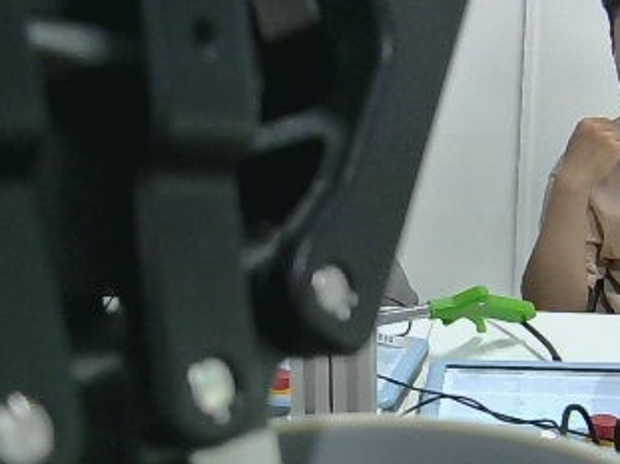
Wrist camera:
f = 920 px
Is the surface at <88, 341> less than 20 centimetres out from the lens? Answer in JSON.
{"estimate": true}
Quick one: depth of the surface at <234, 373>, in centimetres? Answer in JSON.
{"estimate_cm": 10.2}
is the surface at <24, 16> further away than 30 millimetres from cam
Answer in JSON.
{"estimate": true}
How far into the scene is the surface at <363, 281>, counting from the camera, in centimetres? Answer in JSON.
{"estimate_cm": 11.7}
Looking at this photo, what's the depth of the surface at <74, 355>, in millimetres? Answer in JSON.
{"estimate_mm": 95}
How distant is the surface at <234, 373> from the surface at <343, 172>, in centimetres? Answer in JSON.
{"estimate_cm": 3.1}
